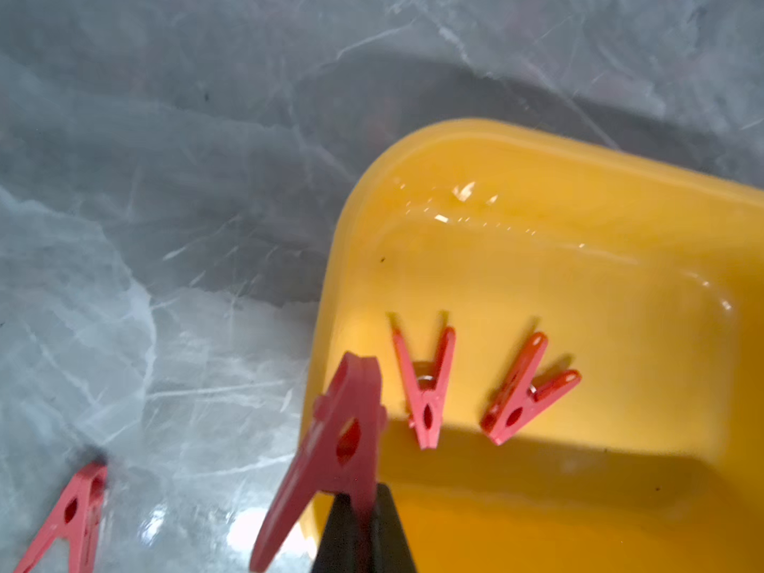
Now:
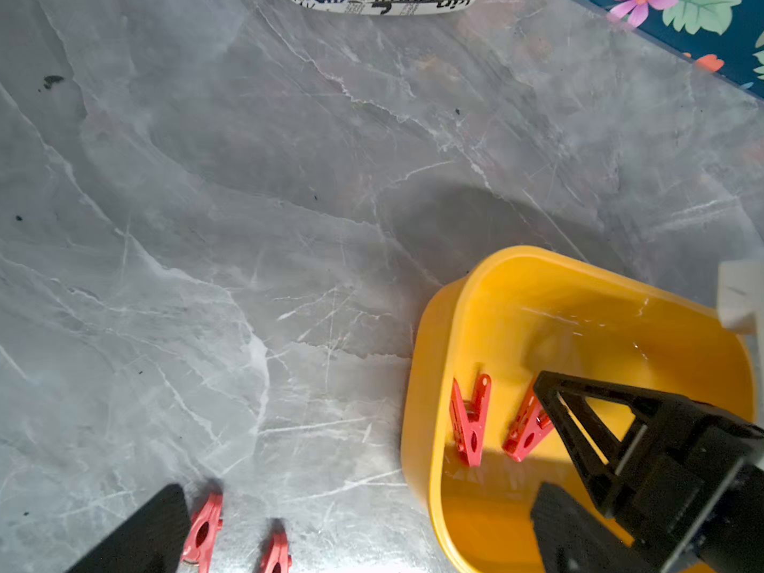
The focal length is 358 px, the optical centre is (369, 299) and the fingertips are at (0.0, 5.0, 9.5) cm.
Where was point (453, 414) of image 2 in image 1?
[401, 380]
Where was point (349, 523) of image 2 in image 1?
[265, 506]
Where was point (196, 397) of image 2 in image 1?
[67, 354]
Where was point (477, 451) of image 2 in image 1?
[432, 429]
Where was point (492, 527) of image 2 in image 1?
[458, 528]
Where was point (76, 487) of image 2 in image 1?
out of view
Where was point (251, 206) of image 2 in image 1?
[120, 114]
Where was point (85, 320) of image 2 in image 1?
out of view
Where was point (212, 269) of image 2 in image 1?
[75, 199]
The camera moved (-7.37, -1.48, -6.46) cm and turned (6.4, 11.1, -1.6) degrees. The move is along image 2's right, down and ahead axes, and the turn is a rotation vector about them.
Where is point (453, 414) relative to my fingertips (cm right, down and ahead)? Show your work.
Same point in image 1: (401, 380)
Lens distortion: small
With the camera's turn undone = (401, 380) rotated by (-6.4, -11.1, 1.6) degrees = (328, 424)
Shift in x = 328 - 453 = -125 px
Pixels from centre = 328 - 369 = -41 px
Depth = (focal length * move right - pixels from centre * move ahead) / shift = (358 * (-7.37) - (-41) * (-6.46)) / (-125) = (-2638.46 - 264.86) / (-125) = -2903.32 / (-125) = 23.2 cm
Right of the camera ~ 5.5 cm
Down from the camera ~ 7.0 cm
From the fingertips = (right, down, depth) - fingertips = (5.5, 7.0, 23.2) - (0.0, 5.0, 9.5) = (5.5, 2.0, 13.7) cm
Between the fingers? no
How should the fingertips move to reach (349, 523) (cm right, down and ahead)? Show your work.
Same point in image 1: (265, 506)
Lens distortion: small
With the camera's turn undone = (265, 506) rotated by (-6.4, -11.1, 1.6) degrees = (164, 580)
Shift in x = 164 - 349 = -185 px
Pixels from centre = 164 - 369 = -205 px
Depth = (focal length * move right - pixels from centre * move ahead) / shift = (358 * (-7.37) - (-205) * (-6.46)) / (-185) = (-2638.46 - 1324.3) / (-185) = -3962.76 / (-185) = 21.4 cm
Right of the camera ~ -1.1 cm
Down from the camera ~ 12.6 cm
From the fingertips = (right, down, depth) - fingertips = (-1.1, 12.6, 21.4) - (0.0, 5.0, 9.5) = (-1.1, 7.6, 11.9) cm
Between the fingers? no
